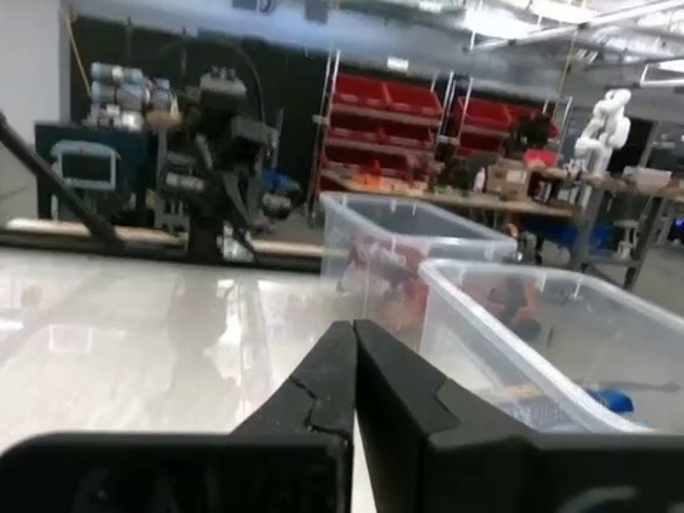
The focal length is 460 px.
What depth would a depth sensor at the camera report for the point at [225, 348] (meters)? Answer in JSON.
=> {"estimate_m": 0.52}
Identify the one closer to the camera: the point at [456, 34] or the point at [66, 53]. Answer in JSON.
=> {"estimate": "point at [66, 53]"}
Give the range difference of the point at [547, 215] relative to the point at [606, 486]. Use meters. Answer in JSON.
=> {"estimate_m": 3.59}
